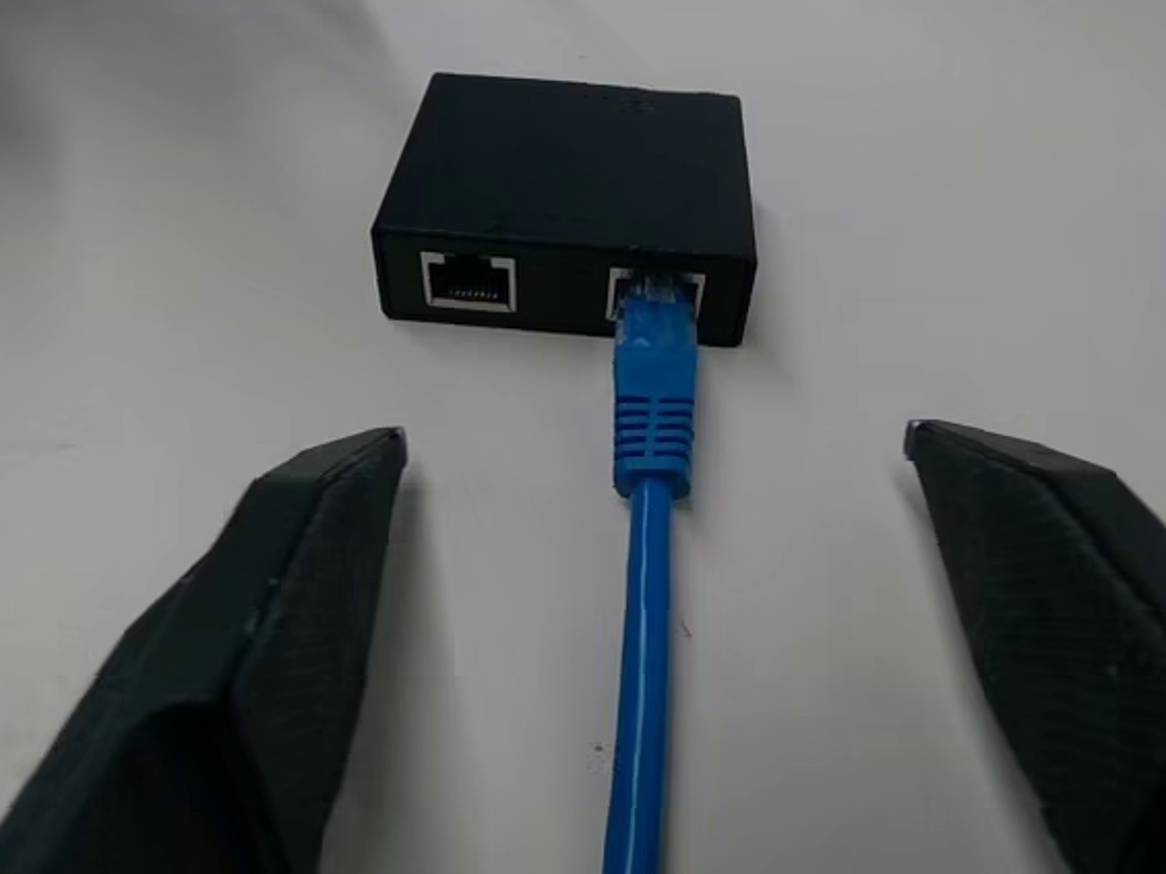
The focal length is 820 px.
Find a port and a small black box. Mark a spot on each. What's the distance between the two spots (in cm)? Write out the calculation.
Port: pixel (478, 284), depth ≈ 12.1 cm
Small black box: pixel (538, 193), depth ≈ 12.3 cm
Gap across the image ≈ 1.6 cm
Depth gap = 12.3 - 12.1 = 0.2 cm
Straight-line distance = sqrt(gap across the image^2 + depth gap^2) = sqrt(1.6^2 + 0.2^2) = 1.6 cm
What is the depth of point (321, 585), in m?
0.07
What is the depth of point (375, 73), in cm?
17.5
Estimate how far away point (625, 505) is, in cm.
10.8
